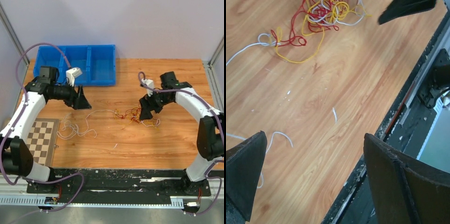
Q1. Can you tell me the distance from the gripper's fingers to the knot seen at (x=322, y=11), in inches?
A1. 12.8

